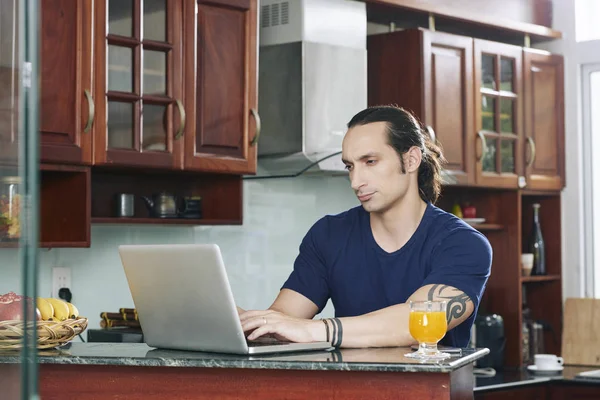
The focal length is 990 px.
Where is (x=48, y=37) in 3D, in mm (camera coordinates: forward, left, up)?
(2875, 733, 473)

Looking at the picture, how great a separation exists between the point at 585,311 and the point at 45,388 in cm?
309

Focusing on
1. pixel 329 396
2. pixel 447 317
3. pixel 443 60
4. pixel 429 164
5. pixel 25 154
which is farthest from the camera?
pixel 443 60

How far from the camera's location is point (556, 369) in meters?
4.24

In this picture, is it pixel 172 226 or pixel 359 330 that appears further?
pixel 172 226

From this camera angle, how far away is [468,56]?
4.30 m

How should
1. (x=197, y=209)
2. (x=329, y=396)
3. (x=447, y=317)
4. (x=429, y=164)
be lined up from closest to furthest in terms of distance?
1. (x=329, y=396)
2. (x=447, y=317)
3. (x=429, y=164)
4. (x=197, y=209)

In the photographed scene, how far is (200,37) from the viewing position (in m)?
3.28

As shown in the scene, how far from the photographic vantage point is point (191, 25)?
3.23 m

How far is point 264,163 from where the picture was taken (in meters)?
3.76

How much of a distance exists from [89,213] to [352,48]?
1.34 m

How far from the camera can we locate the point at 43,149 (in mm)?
2854

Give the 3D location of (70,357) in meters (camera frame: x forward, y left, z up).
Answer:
(2.00, 0.47, -0.32)

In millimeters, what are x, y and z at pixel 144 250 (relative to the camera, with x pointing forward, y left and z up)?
(2055, 324, -105)

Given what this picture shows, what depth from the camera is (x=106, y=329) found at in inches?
127

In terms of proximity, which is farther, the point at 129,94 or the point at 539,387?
the point at 539,387

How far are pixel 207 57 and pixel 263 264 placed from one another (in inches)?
42.3

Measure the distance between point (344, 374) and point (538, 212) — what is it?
10.6 ft

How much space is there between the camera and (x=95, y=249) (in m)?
3.46

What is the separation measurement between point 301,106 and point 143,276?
1.65 metres

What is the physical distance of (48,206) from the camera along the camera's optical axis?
3066 mm

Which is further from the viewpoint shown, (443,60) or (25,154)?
(443,60)

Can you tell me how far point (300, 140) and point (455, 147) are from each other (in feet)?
2.88
